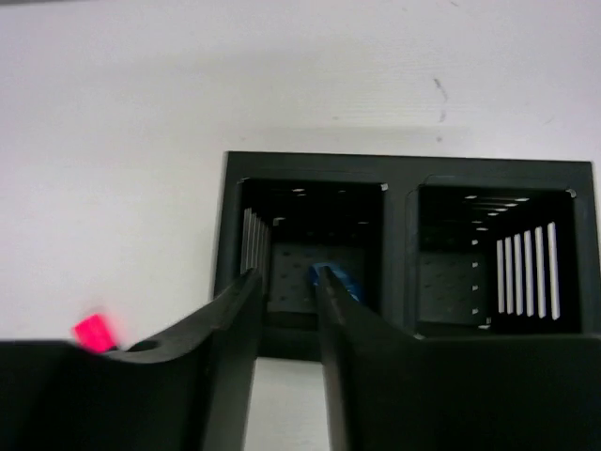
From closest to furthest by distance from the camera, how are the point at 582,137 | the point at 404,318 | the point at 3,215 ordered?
the point at 404,318
the point at 582,137
the point at 3,215

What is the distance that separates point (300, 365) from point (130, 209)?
207mm

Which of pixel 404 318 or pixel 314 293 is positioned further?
pixel 314 293

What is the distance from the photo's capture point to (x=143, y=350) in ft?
0.22

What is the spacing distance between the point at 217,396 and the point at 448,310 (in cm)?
25.3

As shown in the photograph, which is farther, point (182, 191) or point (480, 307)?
point (182, 191)

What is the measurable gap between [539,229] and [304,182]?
13.5 cm

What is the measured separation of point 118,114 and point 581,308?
0.39m

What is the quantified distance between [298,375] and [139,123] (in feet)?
0.90

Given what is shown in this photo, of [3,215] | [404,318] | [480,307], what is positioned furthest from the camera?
[3,215]

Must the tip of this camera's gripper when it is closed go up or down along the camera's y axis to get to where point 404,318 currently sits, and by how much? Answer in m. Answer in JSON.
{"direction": "down", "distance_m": 0.024}

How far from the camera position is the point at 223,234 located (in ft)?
0.64

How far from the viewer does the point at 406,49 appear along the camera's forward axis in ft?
1.13

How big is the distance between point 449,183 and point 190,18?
0.32 m

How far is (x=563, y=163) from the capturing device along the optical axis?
186 mm

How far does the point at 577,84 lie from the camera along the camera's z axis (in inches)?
12.74

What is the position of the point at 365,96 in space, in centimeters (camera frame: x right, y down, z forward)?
(5.8, -12.1, 34.0)

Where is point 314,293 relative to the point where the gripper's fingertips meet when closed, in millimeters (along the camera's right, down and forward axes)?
(15, 34, 156)

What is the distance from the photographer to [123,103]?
0.36 m

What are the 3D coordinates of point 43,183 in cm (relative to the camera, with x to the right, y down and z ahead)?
(-25.0, -4.3, 35.4)

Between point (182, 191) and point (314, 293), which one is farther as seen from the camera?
point (182, 191)

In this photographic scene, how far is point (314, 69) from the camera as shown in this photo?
35.0 centimetres

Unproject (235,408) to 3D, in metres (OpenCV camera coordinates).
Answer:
(-0.016, 0.044, 0.090)

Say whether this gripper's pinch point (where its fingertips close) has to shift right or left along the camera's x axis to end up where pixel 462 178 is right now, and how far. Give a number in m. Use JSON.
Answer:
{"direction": "right", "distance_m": 0.087}

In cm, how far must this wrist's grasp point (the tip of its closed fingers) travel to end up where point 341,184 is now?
7.1

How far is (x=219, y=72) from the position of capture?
1.176ft

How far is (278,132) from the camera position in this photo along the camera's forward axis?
0.34 meters
